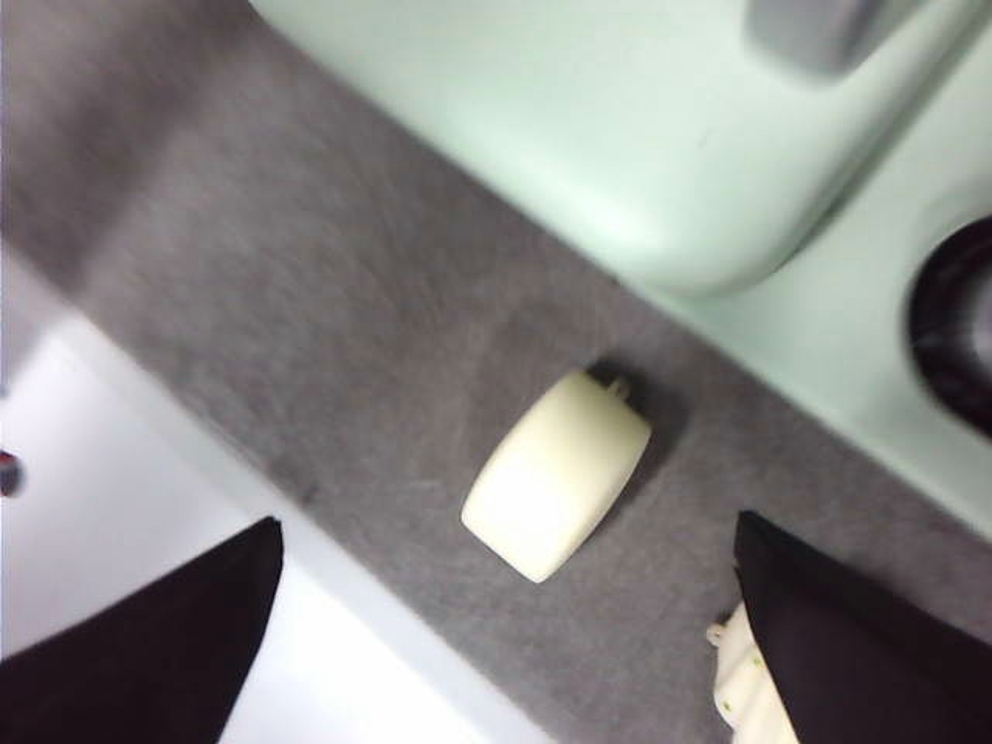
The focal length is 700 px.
Q: Find the smooth cream-white oblong bun. Give the pixel, then the depth in mm. Answer "None" if you can't see it.
A: (557, 473), 202 millimeters
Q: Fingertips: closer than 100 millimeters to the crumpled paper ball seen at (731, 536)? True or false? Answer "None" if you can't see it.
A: None
